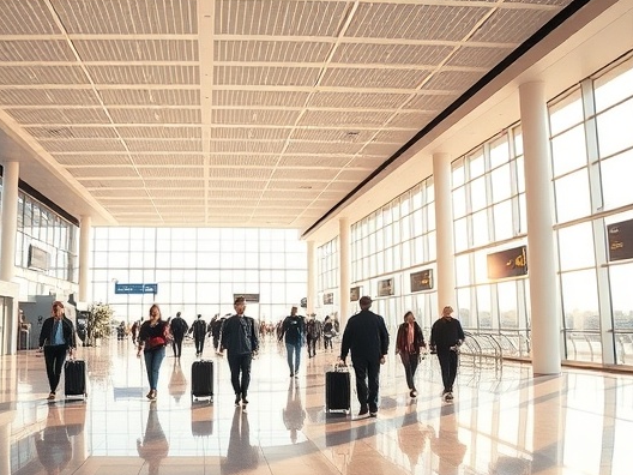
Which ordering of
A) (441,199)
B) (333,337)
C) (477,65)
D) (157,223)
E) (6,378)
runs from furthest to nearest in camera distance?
(157,223), (333,337), (441,199), (477,65), (6,378)

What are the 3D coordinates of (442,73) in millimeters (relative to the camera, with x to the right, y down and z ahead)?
(3297, -4327, 17713)

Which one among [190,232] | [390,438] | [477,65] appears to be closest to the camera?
[390,438]

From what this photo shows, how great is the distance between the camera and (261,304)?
54.6 metres

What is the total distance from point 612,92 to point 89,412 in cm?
1543

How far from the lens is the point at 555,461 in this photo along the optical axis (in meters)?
6.09

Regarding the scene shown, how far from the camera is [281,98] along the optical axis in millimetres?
19160

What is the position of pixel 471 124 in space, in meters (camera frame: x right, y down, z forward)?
(4.74, -3.49, 20.74)

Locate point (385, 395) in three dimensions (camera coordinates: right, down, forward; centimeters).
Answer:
(123, 287, 1181)

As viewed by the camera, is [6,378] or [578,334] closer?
[6,378]

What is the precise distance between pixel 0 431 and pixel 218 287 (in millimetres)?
46428

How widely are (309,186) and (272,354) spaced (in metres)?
8.94

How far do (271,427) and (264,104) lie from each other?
44.2 feet

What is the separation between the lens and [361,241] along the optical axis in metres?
42.7

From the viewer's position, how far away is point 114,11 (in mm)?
13285

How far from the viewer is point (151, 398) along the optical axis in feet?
34.0

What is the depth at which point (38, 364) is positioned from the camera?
1979cm

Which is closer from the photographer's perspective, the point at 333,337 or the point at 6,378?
the point at 6,378

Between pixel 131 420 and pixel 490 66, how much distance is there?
44.2ft

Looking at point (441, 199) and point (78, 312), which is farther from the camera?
point (78, 312)

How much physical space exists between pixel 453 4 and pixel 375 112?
6967 mm

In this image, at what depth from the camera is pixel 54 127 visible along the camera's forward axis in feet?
68.8

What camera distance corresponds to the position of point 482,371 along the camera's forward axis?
18422mm
